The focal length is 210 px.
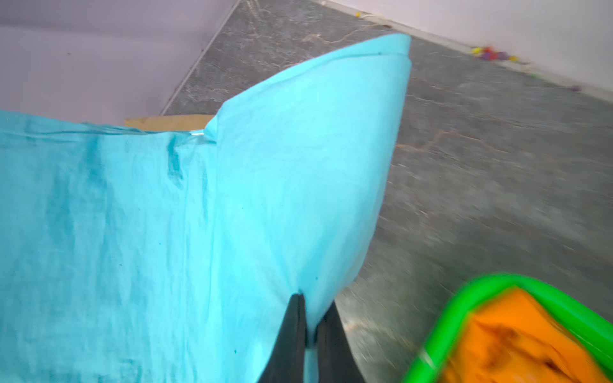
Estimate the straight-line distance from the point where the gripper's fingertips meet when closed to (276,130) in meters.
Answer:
0.090

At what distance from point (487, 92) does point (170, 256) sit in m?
0.455

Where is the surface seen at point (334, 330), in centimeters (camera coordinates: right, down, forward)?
(0.9, 4.5, 7.2)

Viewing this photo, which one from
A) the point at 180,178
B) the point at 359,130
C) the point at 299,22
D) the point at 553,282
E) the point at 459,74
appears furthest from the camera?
the point at 299,22

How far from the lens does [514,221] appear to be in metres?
0.287

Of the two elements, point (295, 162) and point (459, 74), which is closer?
point (295, 162)

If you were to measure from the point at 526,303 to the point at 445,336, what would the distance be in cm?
7.1

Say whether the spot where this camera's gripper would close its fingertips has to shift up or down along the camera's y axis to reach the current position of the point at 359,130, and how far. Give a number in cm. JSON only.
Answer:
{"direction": "up", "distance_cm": 7.3}

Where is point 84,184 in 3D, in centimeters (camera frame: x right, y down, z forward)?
(-17.0, -0.2, 16.4)

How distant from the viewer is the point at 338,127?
0.097 meters

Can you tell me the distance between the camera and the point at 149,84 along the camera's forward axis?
0.427 m

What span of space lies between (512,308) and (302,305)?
0.215 metres

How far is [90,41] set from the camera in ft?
1.112

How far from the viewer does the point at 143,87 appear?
1.384 ft

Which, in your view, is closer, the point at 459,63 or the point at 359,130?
the point at 359,130

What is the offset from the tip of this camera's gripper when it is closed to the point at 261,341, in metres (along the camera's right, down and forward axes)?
(-0.026, 0.027, 0.021)

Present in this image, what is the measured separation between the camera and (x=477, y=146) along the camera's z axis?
316mm

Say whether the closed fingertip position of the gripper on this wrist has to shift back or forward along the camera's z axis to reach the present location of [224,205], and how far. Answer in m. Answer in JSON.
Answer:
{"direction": "forward", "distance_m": 0.052}

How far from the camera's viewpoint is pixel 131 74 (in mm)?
398

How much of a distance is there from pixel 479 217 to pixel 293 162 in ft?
1.015

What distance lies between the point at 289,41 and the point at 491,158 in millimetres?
395

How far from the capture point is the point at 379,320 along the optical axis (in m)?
0.291

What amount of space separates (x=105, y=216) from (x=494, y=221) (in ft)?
1.399

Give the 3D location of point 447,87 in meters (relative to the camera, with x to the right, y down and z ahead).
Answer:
(0.225, -0.149, 0.344)

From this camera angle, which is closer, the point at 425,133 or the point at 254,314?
the point at 254,314

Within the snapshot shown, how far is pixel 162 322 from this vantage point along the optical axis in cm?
14.6

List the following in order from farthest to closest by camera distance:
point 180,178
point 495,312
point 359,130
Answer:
1. point 495,312
2. point 180,178
3. point 359,130
